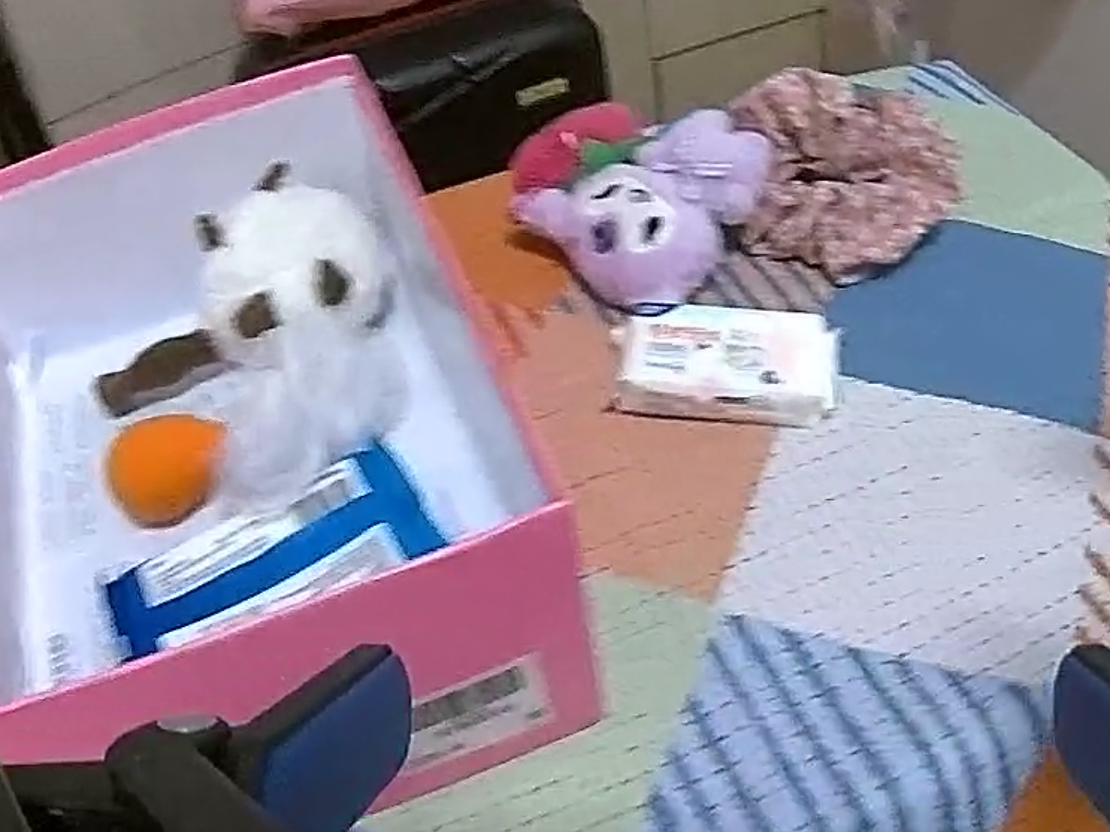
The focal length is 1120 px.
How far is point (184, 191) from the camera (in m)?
0.44
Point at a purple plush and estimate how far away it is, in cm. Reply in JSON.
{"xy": [647, 215], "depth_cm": 46.6}
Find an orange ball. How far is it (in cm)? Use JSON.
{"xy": [162, 466], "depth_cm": 37.8}
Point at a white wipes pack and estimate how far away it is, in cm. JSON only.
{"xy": [728, 360], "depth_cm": 42.3}
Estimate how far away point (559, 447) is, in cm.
42.5
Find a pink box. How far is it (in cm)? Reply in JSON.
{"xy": [498, 611], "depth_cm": 27.5}
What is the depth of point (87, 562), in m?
0.38
